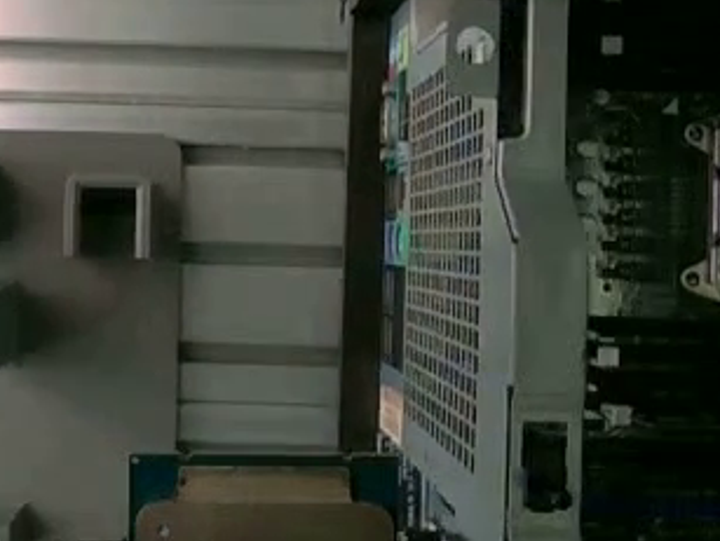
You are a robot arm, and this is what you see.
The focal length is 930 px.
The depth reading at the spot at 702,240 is 38 centimeters.
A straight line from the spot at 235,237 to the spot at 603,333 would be 14 centimeters long.
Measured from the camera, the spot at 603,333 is 37 centimeters away.
